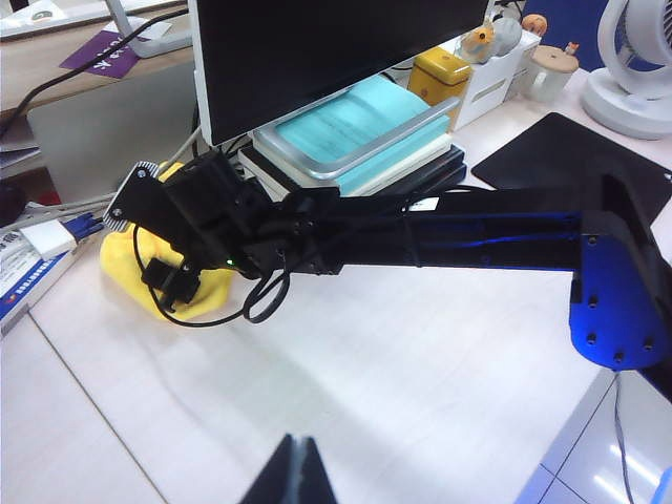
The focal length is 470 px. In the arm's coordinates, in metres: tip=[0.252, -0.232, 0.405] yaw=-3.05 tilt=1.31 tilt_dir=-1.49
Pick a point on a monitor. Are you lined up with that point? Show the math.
Monitor: pixel (271, 58)
Where the gripper would land if lowered straight down: below the image
Offset right in the image ≈ -0.064 m
Offset up in the image ≈ 0.428 m
Image right, in the arm's axes = (cos(yaw), sin(yaw)) = (cos(-3.05), sin(-3.05)) = (-0.996, -0.091)
Image up, in the arm's axes = (-sin(yaw), cos(yaw)) = (0.091, -0.996)
Move = offset right × image right + offset up × image up = -0.064 × (-0.996, -0.091) + 0.428 × (0.091, -0.996) = (0.103, -0.420) m
Target = tip + move = (0.252, -0.232) + (0.103, -0.420) = (0.355, -0.652) m
Length of the move = √(0.103² + (-0.420)²) = 0.432 m
Lined up (within 0.02 m)? 0.432 ≥ 0.02, so no
